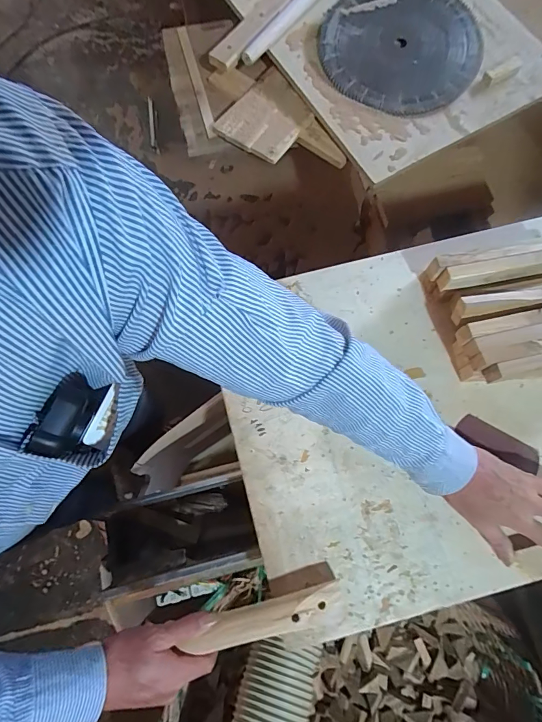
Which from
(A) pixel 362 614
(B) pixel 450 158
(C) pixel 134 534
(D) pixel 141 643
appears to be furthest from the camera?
(B) pixel 450 158

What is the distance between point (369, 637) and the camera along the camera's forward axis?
1.03 metres

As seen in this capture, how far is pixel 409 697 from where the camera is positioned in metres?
0.98

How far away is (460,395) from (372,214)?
74.2 cm

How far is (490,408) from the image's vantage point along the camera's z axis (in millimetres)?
581

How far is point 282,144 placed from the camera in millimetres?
812

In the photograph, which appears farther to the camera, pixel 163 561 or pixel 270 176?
pixel 270 176

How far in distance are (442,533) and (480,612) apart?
2.074ft

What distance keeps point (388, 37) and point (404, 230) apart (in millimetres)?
465

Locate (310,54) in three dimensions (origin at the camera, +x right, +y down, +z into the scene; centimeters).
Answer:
(8.7, -67.0, 86.5)

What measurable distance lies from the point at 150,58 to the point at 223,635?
2.45 meters

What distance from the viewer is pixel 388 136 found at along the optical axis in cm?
79.2

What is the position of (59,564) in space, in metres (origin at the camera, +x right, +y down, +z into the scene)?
(-0.706, 0.680, 1.319)

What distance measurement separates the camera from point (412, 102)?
0.82 metres

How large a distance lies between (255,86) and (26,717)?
42.68 inches

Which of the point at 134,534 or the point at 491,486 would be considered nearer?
the point at 491,486

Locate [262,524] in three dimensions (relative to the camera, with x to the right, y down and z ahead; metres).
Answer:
(-0.012, 0.222, 0.537)

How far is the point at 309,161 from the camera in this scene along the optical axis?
164.3 centimetres

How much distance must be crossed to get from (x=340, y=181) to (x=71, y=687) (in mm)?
1690

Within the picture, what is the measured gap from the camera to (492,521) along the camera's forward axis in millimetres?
485

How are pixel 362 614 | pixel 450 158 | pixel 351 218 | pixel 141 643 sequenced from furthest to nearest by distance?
pixel 351 218 → pixel 450 158 → pixel 362 614 → pixel 141 643

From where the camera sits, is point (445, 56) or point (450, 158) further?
point (450, 158)

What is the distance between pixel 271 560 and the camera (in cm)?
52.2
